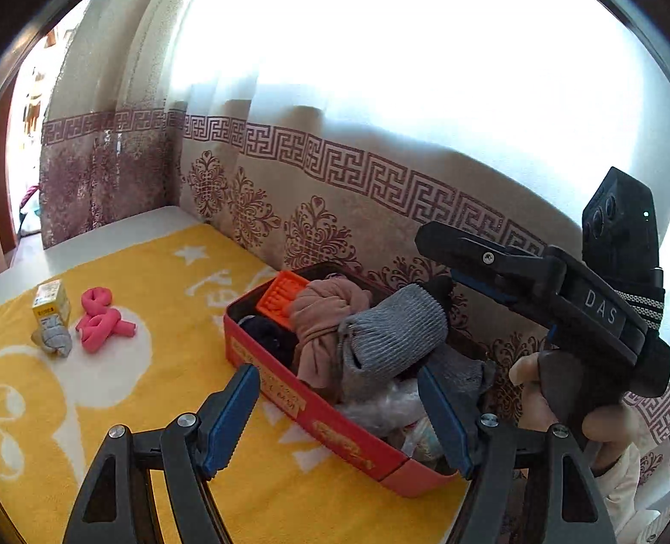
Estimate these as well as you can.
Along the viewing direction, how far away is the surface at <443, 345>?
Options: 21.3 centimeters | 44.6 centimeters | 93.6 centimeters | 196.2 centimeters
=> 21.3 centimeters
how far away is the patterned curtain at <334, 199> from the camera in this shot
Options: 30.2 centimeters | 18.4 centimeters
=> 30.2 centimeters
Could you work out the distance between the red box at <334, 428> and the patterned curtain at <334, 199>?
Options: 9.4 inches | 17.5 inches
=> 9.4 inches
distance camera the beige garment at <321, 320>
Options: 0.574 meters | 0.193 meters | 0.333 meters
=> 0.193 meters
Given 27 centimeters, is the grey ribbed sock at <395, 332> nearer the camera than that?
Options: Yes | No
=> Yes
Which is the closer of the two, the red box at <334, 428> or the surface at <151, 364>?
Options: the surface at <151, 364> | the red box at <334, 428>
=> the red box at <334, 428>
